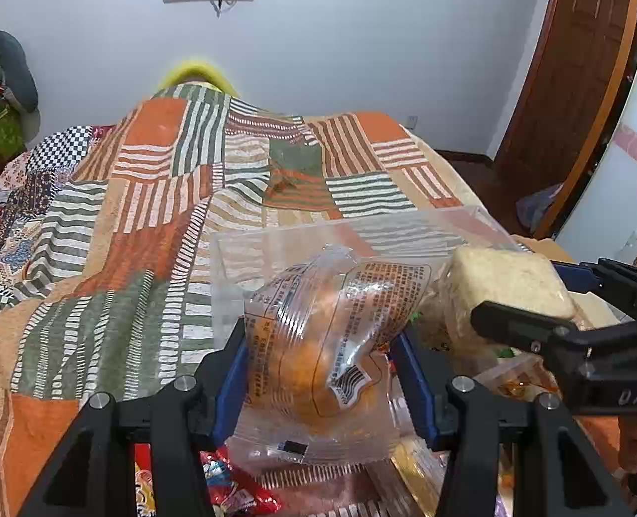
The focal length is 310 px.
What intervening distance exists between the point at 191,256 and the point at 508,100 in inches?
95.57

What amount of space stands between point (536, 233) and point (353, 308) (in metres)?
1.506

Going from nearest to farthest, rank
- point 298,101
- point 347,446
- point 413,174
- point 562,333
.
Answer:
point 562,333
point 347,446
point 413,174
point 298,101

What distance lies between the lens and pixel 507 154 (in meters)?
1.905

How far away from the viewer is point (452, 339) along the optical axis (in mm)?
150

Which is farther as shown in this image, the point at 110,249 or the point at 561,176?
the point at 561,176

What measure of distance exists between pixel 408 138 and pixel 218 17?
1095 mm

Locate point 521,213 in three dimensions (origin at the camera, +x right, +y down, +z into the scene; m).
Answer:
(1.225, -0.264, 1.546)

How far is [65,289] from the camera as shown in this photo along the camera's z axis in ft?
0.882

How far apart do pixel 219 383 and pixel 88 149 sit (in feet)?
3.030

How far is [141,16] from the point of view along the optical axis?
85.3cm

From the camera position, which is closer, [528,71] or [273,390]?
[273,390]

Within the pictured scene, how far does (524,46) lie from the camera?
1415mm

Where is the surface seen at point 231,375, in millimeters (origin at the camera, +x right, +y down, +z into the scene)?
(-25, 34, 82)

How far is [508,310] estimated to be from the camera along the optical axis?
4.63 inches

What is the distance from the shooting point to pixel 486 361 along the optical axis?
0.153 metres

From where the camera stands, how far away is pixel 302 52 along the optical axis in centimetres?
125.1

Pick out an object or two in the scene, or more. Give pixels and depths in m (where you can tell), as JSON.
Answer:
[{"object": "patchwork striped quilt", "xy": [136, 204], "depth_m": 0.440}, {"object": "wooden door", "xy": [574, 50]}, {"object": "orange bun", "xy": [320, 353], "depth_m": 0.093}]
